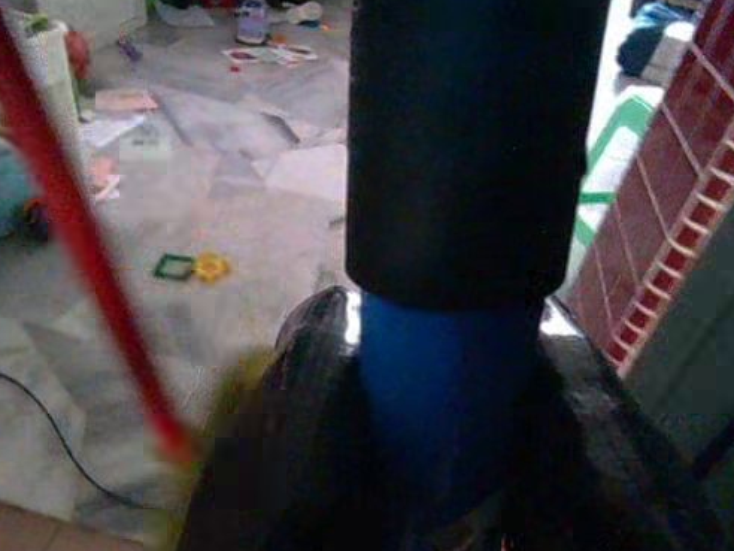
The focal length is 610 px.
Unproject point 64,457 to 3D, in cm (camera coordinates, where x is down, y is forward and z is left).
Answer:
(27.1, 90.6, 44.8)

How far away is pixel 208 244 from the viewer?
131.9cm

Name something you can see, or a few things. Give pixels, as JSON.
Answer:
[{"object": "black cable", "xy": [48, 415]}]

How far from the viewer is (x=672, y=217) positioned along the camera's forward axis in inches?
16.18

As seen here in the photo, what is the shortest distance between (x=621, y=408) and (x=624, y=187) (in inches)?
19.79

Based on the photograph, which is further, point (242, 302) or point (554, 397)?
point (242, 302)

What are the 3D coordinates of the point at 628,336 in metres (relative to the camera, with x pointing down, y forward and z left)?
(0.045, 0.440, -0.192)

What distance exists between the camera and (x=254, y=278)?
1.253 m

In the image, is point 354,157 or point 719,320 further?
point 719,320

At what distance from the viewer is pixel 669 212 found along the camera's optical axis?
0.418m

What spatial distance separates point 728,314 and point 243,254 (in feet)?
3.425

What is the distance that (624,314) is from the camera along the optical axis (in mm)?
450

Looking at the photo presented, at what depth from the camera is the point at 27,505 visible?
0.851 metres

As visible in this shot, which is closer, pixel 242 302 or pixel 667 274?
pixel 667 274

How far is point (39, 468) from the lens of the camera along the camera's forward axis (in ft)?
2.920

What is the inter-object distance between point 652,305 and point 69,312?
1.021 m

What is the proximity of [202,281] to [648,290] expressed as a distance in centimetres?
96.3

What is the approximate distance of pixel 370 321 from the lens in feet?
0.207
